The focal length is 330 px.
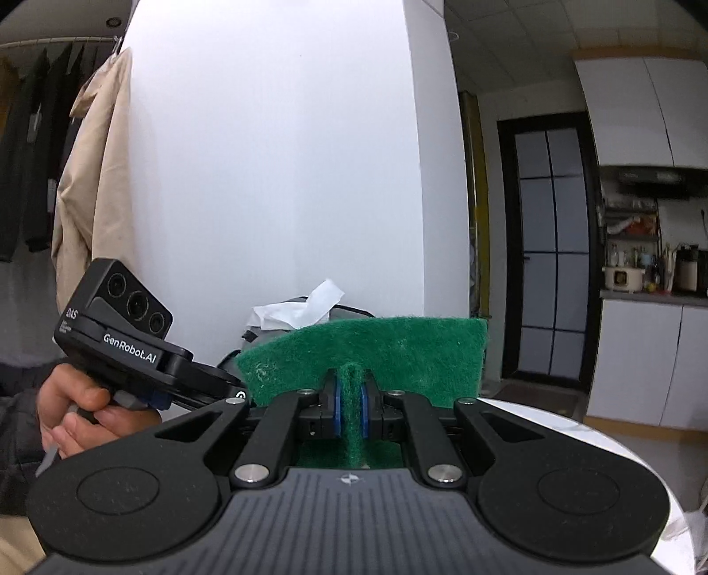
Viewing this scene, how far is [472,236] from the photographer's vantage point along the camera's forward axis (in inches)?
81.54

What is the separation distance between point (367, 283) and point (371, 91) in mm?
493

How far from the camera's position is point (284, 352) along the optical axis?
0.140m

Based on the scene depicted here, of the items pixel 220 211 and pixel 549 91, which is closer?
pixel 220 211

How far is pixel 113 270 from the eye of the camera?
0.179 meters

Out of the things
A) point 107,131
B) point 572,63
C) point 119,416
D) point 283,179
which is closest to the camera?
point 119,416

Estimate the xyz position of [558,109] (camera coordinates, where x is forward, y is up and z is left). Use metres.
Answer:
(1.629, 1.307, -1.424)

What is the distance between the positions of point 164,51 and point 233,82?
0.239 m

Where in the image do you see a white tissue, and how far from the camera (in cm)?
(306,309), 76.6 cm

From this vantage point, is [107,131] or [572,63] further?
[572,63]

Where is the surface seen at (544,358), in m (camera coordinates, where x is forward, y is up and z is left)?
(2.015, -0.406, -1.369)

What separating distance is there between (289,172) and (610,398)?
1.812 meters

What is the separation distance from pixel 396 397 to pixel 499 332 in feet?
7.638

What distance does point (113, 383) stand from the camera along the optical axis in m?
0.155

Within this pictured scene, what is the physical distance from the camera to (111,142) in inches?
16.99

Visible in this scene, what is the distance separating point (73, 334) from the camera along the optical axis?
12.5cm

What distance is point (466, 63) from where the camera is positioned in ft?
5.456

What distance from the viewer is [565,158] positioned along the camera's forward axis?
171.8cm
